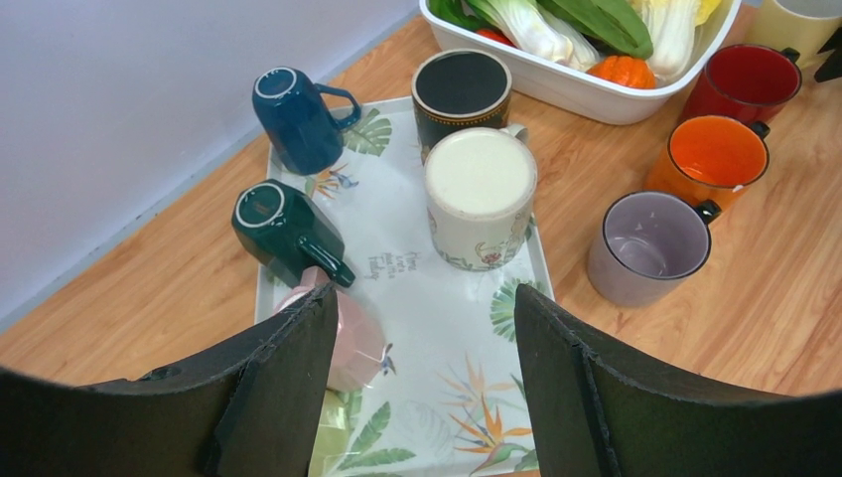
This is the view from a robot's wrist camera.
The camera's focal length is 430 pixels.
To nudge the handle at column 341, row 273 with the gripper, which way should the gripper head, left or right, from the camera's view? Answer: Left.
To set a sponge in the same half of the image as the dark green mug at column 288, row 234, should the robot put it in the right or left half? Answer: Left.
